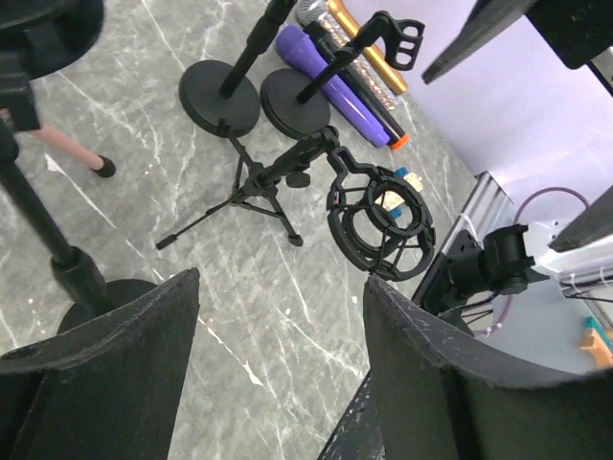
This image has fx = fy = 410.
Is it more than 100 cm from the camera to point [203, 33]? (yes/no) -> No
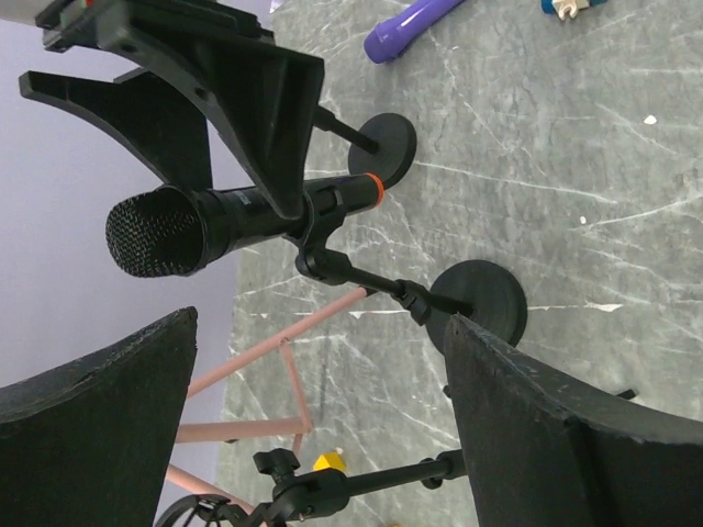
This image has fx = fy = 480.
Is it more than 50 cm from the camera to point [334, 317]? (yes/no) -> Yes
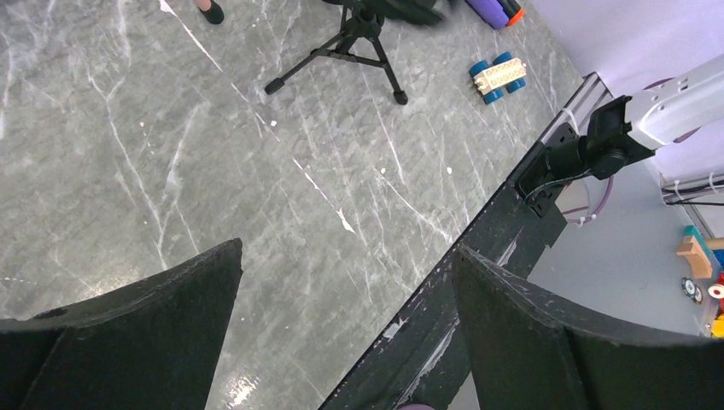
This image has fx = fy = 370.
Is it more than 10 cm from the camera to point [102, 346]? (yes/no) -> No
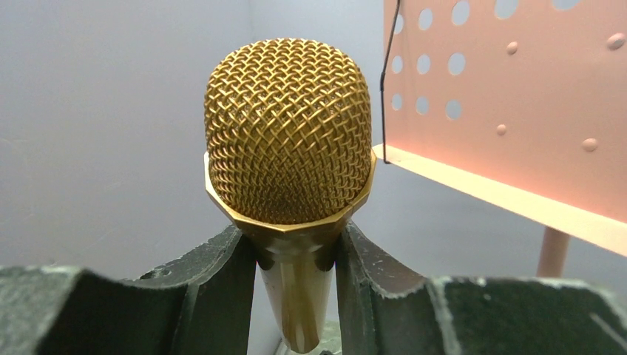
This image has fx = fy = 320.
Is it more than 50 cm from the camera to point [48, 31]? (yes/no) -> No
